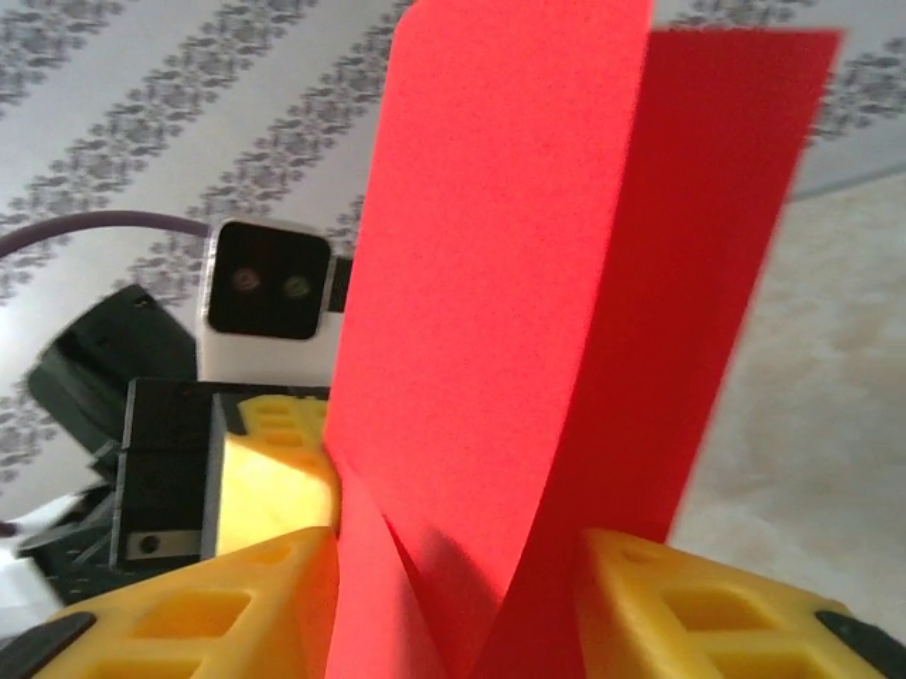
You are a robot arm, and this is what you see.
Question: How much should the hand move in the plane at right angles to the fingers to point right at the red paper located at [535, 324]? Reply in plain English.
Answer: Go 1.1 cm right and 4.0 cm up.

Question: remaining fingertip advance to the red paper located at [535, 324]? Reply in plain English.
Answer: Around 0.5 cm forward.

